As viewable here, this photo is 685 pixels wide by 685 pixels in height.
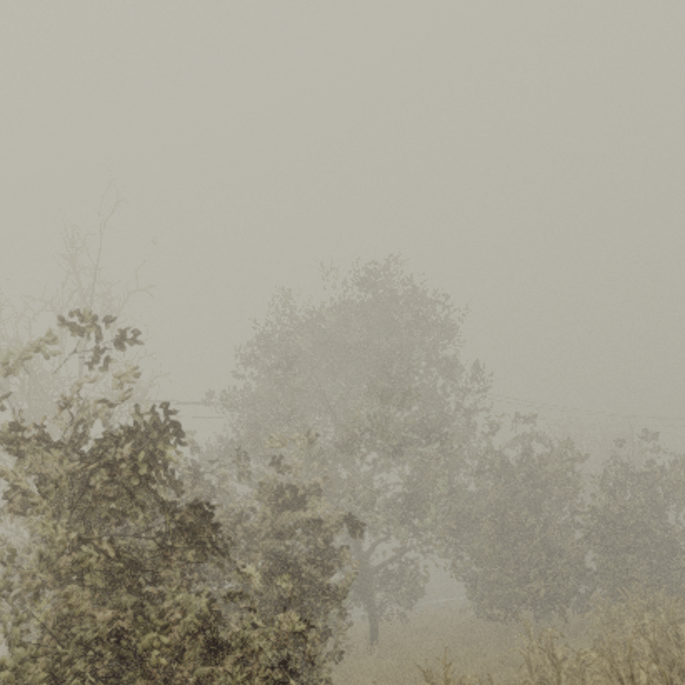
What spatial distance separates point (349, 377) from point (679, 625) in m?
13.2

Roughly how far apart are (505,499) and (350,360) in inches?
296

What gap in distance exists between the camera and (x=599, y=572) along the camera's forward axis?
18.5 m

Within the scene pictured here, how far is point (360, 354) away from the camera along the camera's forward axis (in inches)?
800

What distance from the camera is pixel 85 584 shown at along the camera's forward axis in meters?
6.04

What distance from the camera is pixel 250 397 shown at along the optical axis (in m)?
21.5

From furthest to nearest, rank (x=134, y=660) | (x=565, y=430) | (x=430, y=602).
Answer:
(x=430, y=602)
(x=565, y=430)
(x=134, y=660)

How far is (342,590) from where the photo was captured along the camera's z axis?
10.0m

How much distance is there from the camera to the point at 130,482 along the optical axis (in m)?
5.82

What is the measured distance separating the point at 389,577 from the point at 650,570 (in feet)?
29.0

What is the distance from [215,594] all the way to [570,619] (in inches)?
633

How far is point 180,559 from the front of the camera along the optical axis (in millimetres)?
6940

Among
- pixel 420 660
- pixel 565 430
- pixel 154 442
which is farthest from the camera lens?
pixel 565 430

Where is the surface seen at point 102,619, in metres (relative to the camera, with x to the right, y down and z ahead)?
(-2.72, 3.14, 5.78)

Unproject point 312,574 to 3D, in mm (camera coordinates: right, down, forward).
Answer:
(-621, 4430, 10168)

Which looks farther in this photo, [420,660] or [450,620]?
[450,620]

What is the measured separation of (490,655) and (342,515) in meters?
8.16

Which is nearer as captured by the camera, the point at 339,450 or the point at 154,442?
the point at 154,442

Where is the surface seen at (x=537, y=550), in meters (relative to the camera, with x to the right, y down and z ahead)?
(6.33, 6.96, 18.59)

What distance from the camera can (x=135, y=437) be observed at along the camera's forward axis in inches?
254

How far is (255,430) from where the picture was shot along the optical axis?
62.7 feet

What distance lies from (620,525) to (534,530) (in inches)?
125

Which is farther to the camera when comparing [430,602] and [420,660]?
[430,602]
